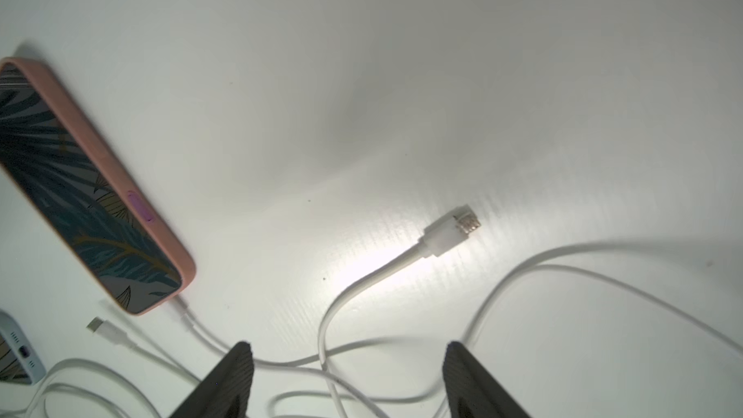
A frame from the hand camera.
1. What is the projected distance from the fingertips to the phone at column 38, row 135 along the approach direction? Reply in plain English.
That'd be 9.4cm.
2. Estimate the sideways and vertical offset of the phone at column 38, row 135 from the gripper's line of sight. Reply in plain English.
Go 18.1cm to the left and 4.7cm up.
